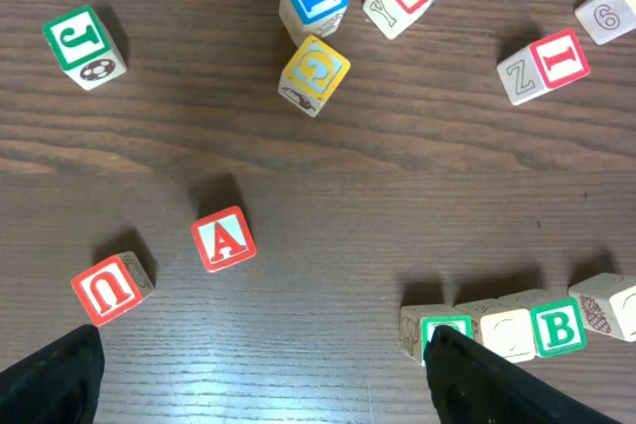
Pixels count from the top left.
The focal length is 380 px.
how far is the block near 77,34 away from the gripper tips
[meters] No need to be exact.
0.21

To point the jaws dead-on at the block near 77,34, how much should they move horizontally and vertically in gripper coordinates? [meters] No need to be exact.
left: 0.10, up: 0.07

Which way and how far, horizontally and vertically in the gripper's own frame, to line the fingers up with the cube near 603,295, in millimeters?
right: 209, down: 75

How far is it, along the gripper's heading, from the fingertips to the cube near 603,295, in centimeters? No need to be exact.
12

